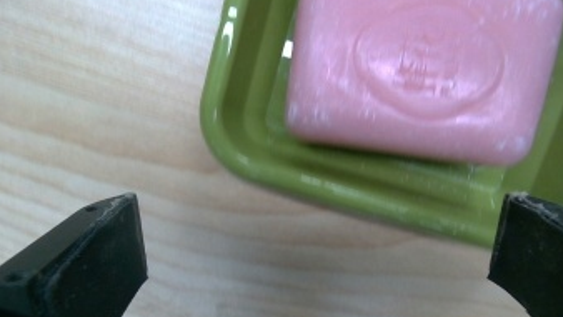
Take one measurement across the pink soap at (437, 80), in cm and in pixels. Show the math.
Real size ≈ 7.2 cm
Opposite edges: (290, 80), (548, 80)
Size in pixels = 548 - 290 = 258 px
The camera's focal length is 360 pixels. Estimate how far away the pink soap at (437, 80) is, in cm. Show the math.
Depth = focal length × real size / size in pixels = 360 × 7.2 / 258 = 10.0 cm
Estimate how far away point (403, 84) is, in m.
0.10
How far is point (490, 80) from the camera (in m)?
0.10
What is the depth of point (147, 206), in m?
0.15
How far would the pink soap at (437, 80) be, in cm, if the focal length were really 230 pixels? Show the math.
Depth = focal length × real size / size in pixels = 230 × 7.2 / 258 = 6.4 cm
